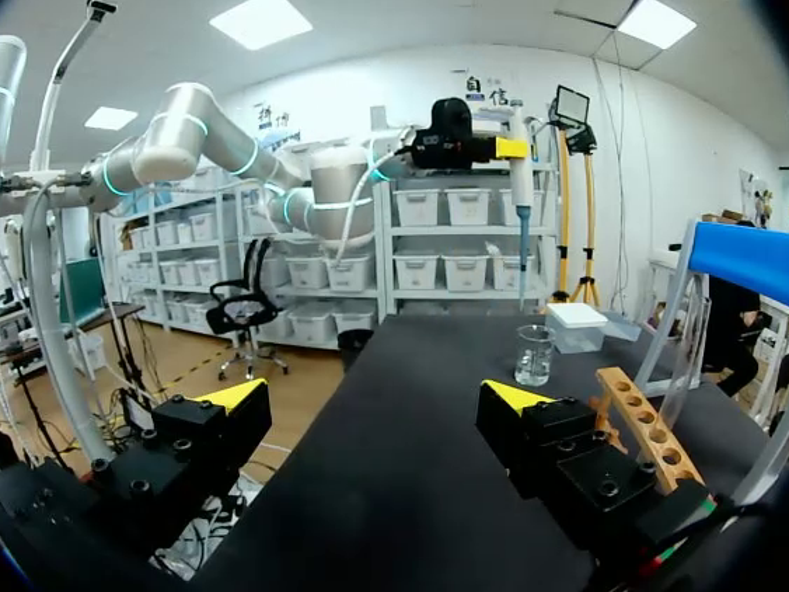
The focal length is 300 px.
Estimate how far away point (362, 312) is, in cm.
214.5
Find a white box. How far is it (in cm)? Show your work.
Pixel: (418, 205)
Opposite edges: (397, 207), (437, 207)
Size in pixels = 437 - 397 = 40 px
Actual size: about 25.9 cm
Distance = focal length * actual size / size in pixels = 300 * 25.9 / 40 = 194.2 cm
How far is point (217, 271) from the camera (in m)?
2.34
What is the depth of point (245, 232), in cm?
222.9
